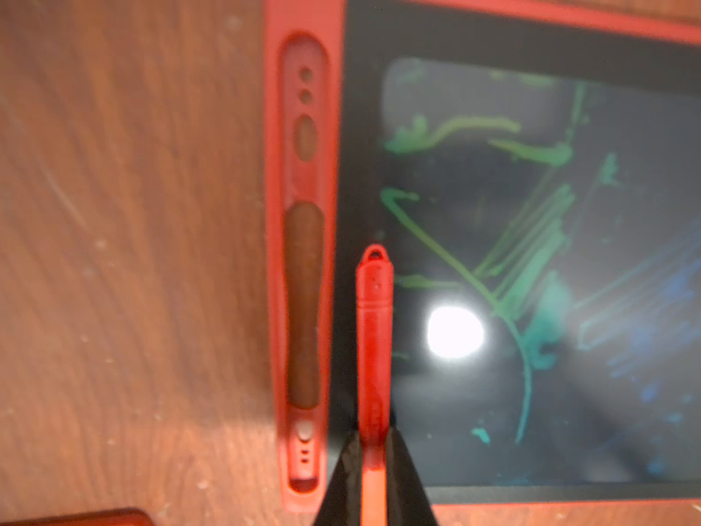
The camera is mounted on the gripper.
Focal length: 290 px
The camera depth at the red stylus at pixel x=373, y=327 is 7.8 cm.
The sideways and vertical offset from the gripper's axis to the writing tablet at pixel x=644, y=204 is 6.8 cm right and 6.8 cm up.
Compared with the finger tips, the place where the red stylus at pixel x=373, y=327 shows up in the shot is higher.
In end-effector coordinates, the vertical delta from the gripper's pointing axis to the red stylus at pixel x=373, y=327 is 4.0 cm up.
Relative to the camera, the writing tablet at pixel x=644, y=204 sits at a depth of 7.5 cm.
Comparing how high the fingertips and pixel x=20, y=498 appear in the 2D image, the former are higher.
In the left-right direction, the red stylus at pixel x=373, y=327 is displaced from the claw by 0.1 cm left.
